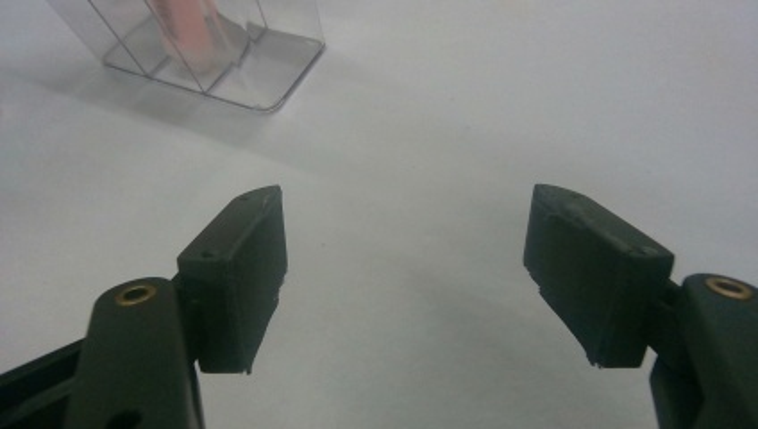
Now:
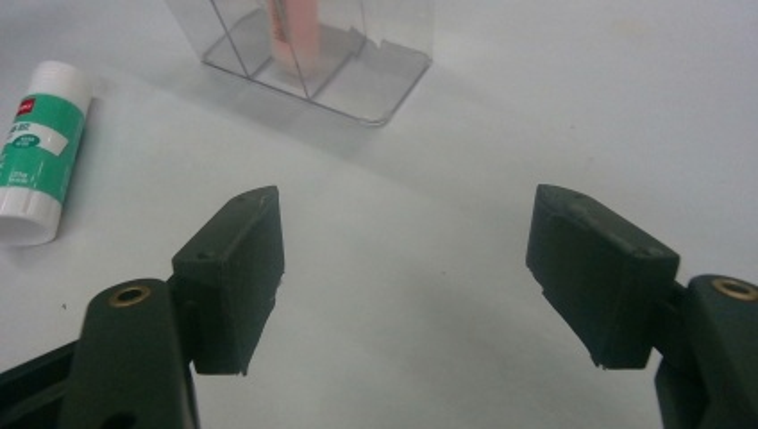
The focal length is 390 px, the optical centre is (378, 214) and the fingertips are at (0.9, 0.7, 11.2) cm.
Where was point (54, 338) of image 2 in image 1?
out of view
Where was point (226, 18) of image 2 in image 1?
[111, 19]
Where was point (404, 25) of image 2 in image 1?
[296, 15]
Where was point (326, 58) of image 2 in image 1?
[222, 52]
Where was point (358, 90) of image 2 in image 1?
[245, 79]
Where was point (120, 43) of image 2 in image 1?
[19, 50]
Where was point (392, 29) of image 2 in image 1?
[283, 19]
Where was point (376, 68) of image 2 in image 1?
[267, 57]
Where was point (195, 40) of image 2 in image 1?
[91, 42]
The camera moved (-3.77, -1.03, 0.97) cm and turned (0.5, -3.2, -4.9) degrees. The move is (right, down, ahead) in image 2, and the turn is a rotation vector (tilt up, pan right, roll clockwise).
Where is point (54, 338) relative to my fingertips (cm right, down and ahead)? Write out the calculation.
In image 1: out of view, so can't triangulate
Estimated depth ≈ 14.6 cm
Right of the camera ≈ -12.3 cm
Down from the camera ≈ 4.7 cm
From the fingertips = (right, down, depth) − fingertips = (-12.3, 4.7, 14.6) − (0.9, 0.7, 11.2) = (-13.2, 4.0, 3.4) cm
Between the fingers? no
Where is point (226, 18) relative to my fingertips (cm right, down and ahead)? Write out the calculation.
In image 1: (111, 19)
Lens distortion: small
Corrected for the turn = (111, 19) rotated by (-0.5, 3.2, 4.9) degrees = (159, 9)
Shift in x = 159 − 226 = -67 px
Pixels from centre = 159 − 378 = -219 px
Depth = (focal length × move right − pixels from centre × move ahead) / shift = (390 × (-3.77) − (-219) × 0.97) / (-67) = (-1470.3 − (-212.43)) / (-67) = -1257.87 / (-67) = 18.8 cm
Right of the camera = (x − centre x) × depth / focal length = (226 − 378) × 18.8 / 390 = -7.3 cm
Down from the camera = (y − centre y) × depth / focal length = (18 − 214) × 18.8 / 390 = -9.4 cm
From the fingertips = (right, down, depth) − fingertips = (-7.3, -9.4, 18.8) − (0.9, 0.7, 11.2) = (-8.2, -10.1, 7.6) cm
Between the fingers? no
